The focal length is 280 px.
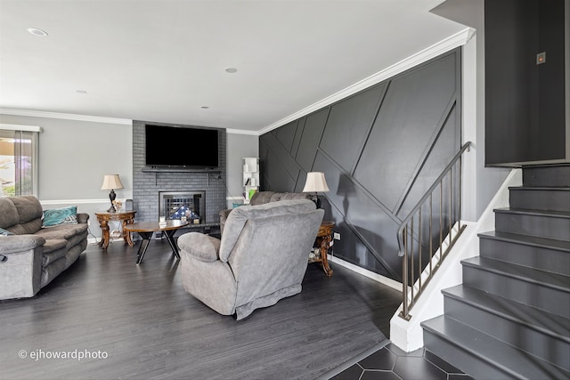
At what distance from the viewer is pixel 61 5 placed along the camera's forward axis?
2.10 metres

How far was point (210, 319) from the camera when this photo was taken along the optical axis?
2.40 metres

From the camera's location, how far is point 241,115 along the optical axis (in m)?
5.45

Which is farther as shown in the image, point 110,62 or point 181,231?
point 181,231

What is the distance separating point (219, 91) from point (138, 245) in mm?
3395

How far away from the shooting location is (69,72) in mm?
3340

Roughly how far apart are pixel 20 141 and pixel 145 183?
216cm

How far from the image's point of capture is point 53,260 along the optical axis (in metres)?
3.18

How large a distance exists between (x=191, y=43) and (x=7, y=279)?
2.94 metres

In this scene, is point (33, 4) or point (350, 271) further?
point (350, 271)

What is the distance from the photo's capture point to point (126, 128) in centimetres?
585

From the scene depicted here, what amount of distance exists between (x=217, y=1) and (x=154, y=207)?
4.95 meters

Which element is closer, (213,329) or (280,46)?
(213,329)

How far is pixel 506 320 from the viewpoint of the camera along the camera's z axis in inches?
67.1

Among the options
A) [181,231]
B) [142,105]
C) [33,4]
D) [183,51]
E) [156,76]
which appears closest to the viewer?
[33,4]

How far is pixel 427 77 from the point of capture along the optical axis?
111 inches

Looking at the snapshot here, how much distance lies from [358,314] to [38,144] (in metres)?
6.20

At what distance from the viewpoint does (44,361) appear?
182 cm

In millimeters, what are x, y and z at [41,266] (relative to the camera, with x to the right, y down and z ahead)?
(-2622, 824, 2967)

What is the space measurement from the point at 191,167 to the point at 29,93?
286 cm

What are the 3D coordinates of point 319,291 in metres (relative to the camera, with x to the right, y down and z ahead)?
(0.37, 1.11, 3.00)

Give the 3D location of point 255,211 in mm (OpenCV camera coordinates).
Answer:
(-243, 174, 2242)

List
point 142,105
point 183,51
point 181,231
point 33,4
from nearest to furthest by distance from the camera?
point 33,4 < point 183,51 < point 142,105 < point 181,231
